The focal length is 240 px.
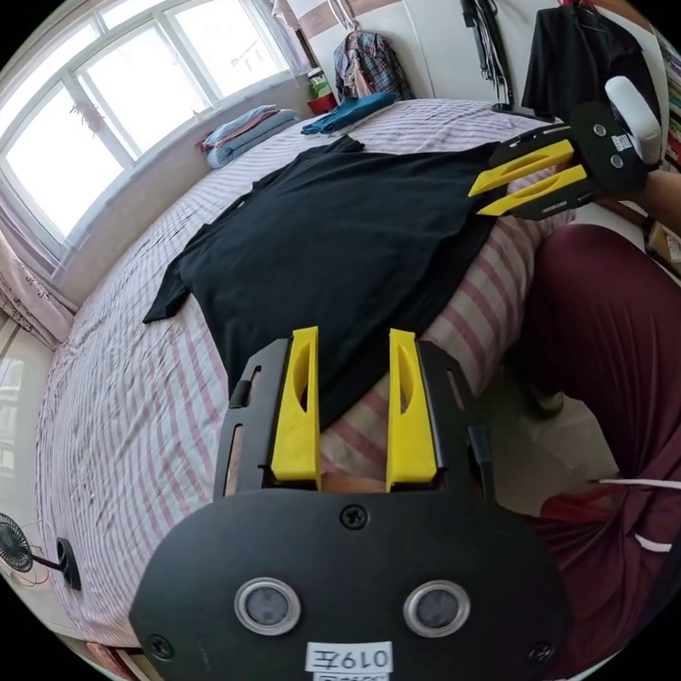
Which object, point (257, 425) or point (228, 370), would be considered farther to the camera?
point (228, 370)

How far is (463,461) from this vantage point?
63mm

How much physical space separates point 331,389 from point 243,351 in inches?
5.92

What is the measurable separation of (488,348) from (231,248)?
1.728 ft

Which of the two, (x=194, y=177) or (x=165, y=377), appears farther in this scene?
(x=194, y=177)

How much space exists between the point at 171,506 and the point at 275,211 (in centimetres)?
59.5

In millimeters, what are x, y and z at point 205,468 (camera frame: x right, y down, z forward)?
(-175, 166, 260)

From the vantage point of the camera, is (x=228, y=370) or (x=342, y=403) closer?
(x=342, y=403)

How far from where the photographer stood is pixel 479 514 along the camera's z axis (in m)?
0.045

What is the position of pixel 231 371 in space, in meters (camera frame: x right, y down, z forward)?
(-0.143, 0.041, 0.298)

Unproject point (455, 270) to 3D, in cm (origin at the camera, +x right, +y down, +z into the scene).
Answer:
(13.2, -7.9, 25.0)

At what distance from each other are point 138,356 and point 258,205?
505 mm

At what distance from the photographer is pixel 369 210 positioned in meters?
0.362

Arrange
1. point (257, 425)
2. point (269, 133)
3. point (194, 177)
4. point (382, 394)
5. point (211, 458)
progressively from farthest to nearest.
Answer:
point (194, 177) > point (269, 133) > point (211, 458) > point (382, 394) > point (257, 425)

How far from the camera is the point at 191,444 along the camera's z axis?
288 millimetres

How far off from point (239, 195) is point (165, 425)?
800 millimetres

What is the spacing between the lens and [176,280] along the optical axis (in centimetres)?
55.5

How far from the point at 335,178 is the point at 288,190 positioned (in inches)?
5.60

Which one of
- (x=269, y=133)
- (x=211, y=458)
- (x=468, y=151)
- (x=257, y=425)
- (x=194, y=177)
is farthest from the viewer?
(x=194, y=177)

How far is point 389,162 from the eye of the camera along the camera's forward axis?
0.424 metres

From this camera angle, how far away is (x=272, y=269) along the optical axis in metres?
0.389

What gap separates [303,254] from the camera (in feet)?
1.225

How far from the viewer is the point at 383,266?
0.291 metres
